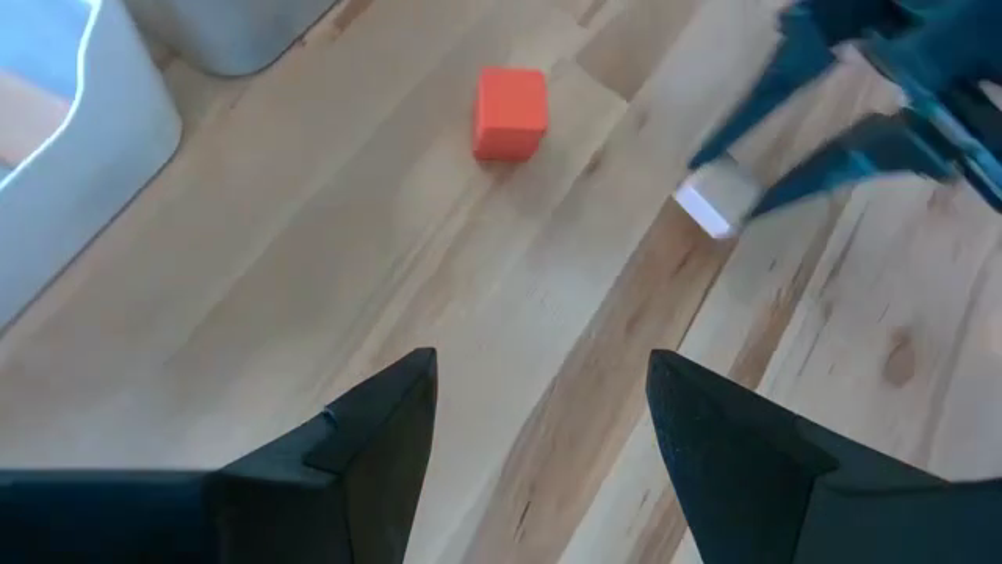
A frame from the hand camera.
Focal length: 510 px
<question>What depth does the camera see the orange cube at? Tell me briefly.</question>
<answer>I'd estimate 22.2 cm.</answer>
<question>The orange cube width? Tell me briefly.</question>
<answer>Just about 3.1 cm.</answer>
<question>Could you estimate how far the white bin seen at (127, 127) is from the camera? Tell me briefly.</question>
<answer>18.2 cm or so.</answer>
